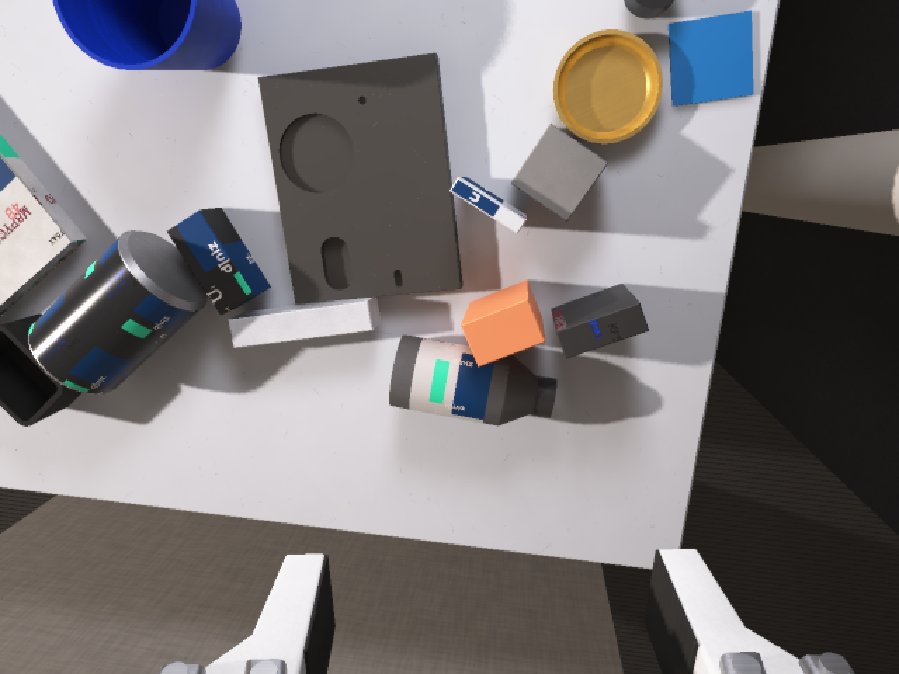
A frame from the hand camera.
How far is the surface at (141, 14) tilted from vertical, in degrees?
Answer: 8
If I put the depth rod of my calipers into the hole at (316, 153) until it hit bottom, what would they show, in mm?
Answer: 5
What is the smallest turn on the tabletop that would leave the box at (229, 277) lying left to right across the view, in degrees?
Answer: 60
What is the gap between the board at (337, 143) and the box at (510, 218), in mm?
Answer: 5
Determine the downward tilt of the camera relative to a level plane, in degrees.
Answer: 75
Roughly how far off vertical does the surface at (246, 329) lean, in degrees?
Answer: 90
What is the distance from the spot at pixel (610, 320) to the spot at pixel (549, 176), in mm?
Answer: 101
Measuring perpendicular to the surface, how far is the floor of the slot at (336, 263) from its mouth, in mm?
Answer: 8
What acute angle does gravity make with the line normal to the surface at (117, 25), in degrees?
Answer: 81
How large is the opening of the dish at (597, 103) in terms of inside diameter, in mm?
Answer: 66
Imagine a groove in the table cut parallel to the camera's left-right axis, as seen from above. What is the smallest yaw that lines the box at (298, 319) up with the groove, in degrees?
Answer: 9
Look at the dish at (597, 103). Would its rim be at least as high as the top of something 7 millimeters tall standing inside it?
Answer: Yes
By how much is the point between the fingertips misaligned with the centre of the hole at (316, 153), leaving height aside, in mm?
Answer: 175
